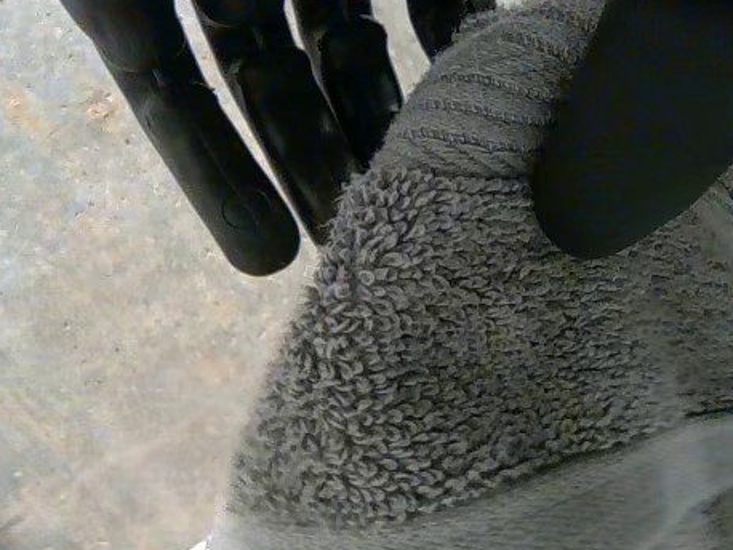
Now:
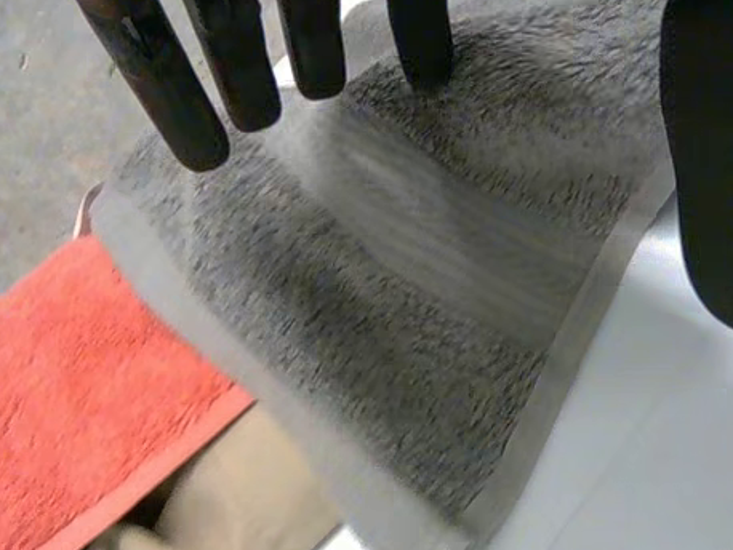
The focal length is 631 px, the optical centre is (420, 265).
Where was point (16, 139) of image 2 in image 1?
[235, 388]
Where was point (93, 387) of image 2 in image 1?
out of view
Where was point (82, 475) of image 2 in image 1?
out of view
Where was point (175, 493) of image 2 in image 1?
out of view
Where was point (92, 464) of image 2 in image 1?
out of view
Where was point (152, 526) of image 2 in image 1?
out of view
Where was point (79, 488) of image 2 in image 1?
out of view
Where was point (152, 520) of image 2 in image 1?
out of view
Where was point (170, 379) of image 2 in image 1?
out of view
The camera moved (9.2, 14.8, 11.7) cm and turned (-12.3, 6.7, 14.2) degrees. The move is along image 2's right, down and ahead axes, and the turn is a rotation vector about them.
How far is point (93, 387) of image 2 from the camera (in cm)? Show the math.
Match in image 1: out of view, so can't triangulate
Depth ≈ 20.6 cm
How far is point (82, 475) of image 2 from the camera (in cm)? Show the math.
Match in image 1: out of view, so can't triangulate
Depth ≈ 19.4 cm
